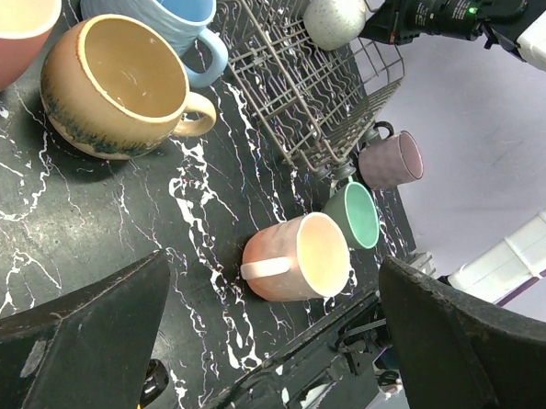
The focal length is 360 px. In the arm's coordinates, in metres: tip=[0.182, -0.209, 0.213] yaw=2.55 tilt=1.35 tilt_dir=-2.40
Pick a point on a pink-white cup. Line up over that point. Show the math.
Pink-white cup: at (22, 17)
Spot straight below the gripper: (85, 303)
Error right in the picture ≈ -0.097 m
Error up in the picture ≈ 0.160 m
Picture right, in the arm's axes = (cos(yaw), sin(yaw)) = (cos(2.55), sin(2.55)) = (-0.830, 0.558)
Picture up, in the arm's axes = (-sin(yaw), cos(yaw)) = (-0.558, -0.830)
Move = error right × picture right + error up × picture up = -0.097 × (-0.830, 0.558) + 0.160 × (-0.558, -0.830) = (-0.009, -0.187) m
Goal = tip + move = (0.182, -0.209) + (-0.009, -0.187) = (0.173, -0.396) m
Distance to move = √((-0.009)² + (-0.187)²) = 0.187 m
Lined up to begin with (within 0.02 m)? 0.187 ≥ 0.02, so no
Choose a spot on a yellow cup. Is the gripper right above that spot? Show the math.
Yellow cup: at (139, 73)
Spot straight below the gripper: (85, 303)
Error right in the picture ≈ -0.013 m, after correcting for the viewing angle (in raw pixels, the point is right of the landing spot)
Error up in the picture ≈ 0.186 m
Picture right, in the arm's axes = (cos(yaw), sin(yaw)) = (cos(2.55), sin(2.55)) = (-0.830, 0.558)
Picture up, in the arm's axes = (-sin(yaw), cos(yaw)) = (-0.558, -0.830)
Move = error right × picture right + error up × picture up = -0.013 × (-0.830, 0.558) + 0.186 × (-0.558, -0.830) = (-0.093, -0.162) m
Goal = tip + move = (0.182, -0.209) + (-0.093, -0.162) = (0.089, -0.371) m
Distance to move = √((-0.093)² + (-0.162)²) = 0.187 m
Lined up (within 0.02 m)? 0.187 ≥ 0.02, so no
